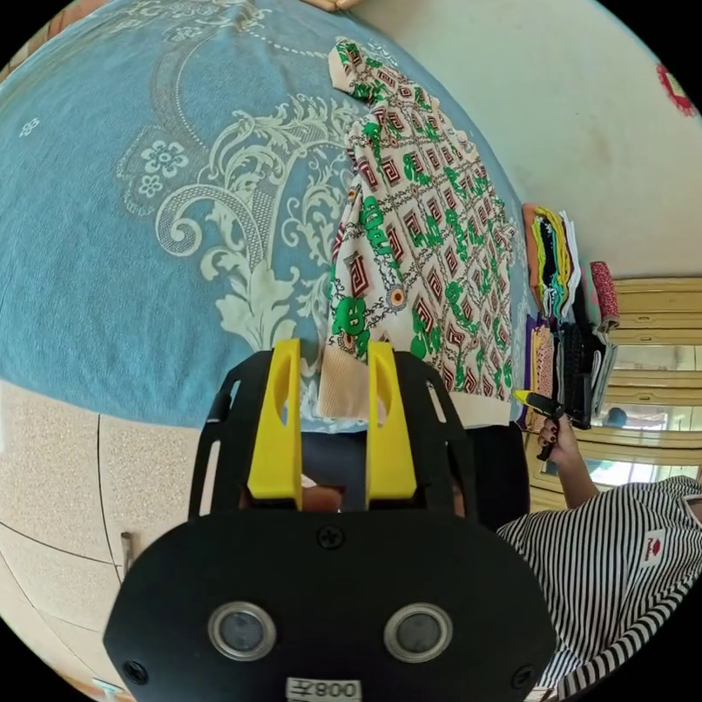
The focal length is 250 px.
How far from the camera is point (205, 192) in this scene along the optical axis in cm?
13.9

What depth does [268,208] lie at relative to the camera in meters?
0.173

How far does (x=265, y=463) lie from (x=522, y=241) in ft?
3.565

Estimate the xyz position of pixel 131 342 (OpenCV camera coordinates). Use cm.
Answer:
(-13.7, -0.6, 11.4)

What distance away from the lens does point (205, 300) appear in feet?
0.477

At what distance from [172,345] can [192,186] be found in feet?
0.389

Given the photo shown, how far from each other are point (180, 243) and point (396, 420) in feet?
0.559

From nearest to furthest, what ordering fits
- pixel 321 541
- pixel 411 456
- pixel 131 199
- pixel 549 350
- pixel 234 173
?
pixel 321 541
pixel 411 456
pixel 131 199
pixel 234 173
pixel 549 350

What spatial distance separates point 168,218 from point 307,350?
14.6 cm

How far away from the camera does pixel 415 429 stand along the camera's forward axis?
0.079 metres

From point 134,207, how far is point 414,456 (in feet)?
0.700

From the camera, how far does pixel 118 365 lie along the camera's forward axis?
0.110 metres

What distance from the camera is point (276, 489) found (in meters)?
0.060

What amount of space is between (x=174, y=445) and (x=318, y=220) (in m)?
0.644

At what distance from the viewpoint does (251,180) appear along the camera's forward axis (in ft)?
0.530

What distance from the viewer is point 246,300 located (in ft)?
0.539

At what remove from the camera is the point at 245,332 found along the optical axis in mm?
164

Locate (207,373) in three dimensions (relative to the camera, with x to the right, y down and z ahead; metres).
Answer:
(-0.097, 0.015, 0.148)

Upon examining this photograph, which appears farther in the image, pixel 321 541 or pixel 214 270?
pixel 214 270

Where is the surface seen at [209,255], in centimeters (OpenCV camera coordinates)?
(-9.8, -6.8, 14.6)

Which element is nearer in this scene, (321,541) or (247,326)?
(321,541)

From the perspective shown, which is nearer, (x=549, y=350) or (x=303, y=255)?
(x=303, y=255)

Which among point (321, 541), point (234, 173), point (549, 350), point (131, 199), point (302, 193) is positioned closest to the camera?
point (321, 541)
